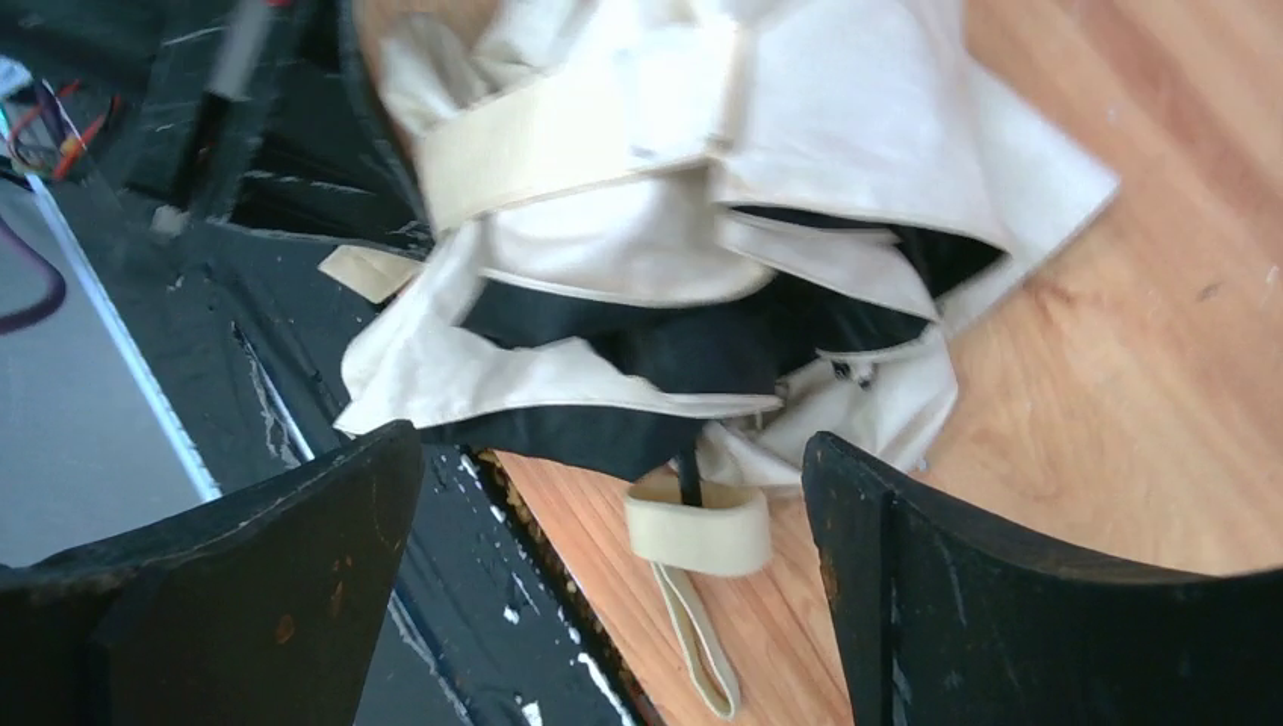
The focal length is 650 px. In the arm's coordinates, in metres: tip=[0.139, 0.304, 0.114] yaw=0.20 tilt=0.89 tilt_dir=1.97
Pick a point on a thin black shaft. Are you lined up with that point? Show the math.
Thin black shaft: pixel (690, 480)
Going straight down, the gripper lands at: (654, 417)
Error right in the image ≈ 0.007 m
Error up in the image ≈ -0.023 m
Image right, in the arm's axes = (cos(yaw), sin(yaw)) = (cos(0.20), sin(0.20)) = (0.980, 0.199)
Image up, in the arm's axes = (-sin(yaw), cos(yaw)) = (-0.199, 0.980)
Move = error right × image right + error up × image up = 0.007 × (0.980, 0.199) + (-0.023) × (-0.199, 0.980) = (0.011, -0.021) m
Target = tip + move = (0.139, 0.304) + (0.011, -0.021) = (0.150, 0.283) m
Length of the move = √(0.011² + (-0.021)²) = 0.024 m
Lined up (within 0.02 m)? 0.024 ≥ 0.02, so no
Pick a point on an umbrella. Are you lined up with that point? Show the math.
Umbrella: pixel (681, 152)
Going straight down, the gripper lands at: (654, 417)
Error right in the image ≈ 0.017 m
Error up in the image ≈ 0.064 m
Image right, in the arm's axes = (cos(yaw), sin(yaw)) = (cos(0.20), sin(0.20)) = (0.980, 0.199)
Image up, in the arm's axes = (-sin(yaw), cos(yaw)) = (-0.199, 0.980)
Move = error right × image right + error up × image up = 0.017 × (0.980, 0.199) + 0.064 × (-0.199, 0.980) = (0.004, 0.066) m
Target = tip + move = (0.139, 0.304) + (0.004, 0.066) = (0.143, 0.370) m
Length of the move = √(0.004² + 0.066²) = 0.066 m
Lined up (within 0.02 m)? 0.066 ≥ 0.02, so no
